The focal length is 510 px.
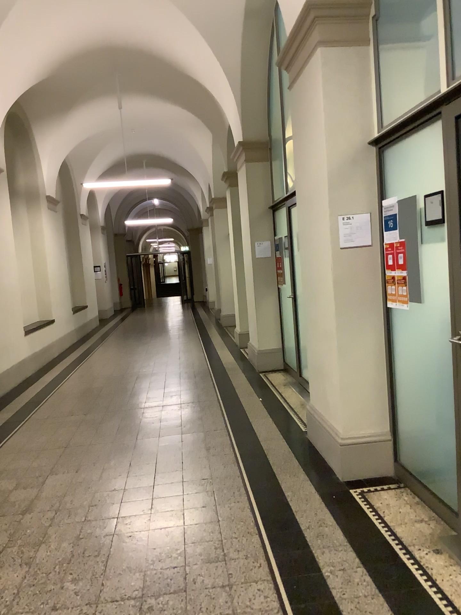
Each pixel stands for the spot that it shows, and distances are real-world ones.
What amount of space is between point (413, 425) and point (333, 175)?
5.76ft

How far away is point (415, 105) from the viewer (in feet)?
8.74

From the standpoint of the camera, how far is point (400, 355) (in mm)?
3412

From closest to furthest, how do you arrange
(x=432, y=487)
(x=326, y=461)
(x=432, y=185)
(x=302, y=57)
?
(x=432, y=185), (x=432, y=487), (x=302, y=57), (x=326, y=461)

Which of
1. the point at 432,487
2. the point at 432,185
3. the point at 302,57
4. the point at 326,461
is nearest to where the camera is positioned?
the point at 432,185

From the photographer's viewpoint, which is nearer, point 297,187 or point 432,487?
point 432,487

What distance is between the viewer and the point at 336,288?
3301 millimetres

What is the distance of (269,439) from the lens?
4.15 meters

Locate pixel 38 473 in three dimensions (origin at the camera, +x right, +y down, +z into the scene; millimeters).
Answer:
(-1435, 1295, 3830)

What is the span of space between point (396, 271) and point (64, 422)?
11.3ft

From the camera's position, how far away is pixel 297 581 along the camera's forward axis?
2.34m

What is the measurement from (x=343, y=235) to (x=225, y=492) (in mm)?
1816

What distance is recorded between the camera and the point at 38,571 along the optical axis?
254cm

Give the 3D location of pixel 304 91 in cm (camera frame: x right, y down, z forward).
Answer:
(50, -139, 338)

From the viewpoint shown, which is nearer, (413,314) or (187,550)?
(187,550)

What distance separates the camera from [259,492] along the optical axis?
10.6 feet

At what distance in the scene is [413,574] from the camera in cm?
231

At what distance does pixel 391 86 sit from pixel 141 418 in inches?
139

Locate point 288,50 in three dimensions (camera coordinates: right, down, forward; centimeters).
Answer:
(39, -168, 343)

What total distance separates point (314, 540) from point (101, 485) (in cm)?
159

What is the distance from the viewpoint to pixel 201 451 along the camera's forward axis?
399 cm

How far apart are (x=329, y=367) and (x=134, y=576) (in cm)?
171

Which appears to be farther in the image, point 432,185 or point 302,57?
point 302,57
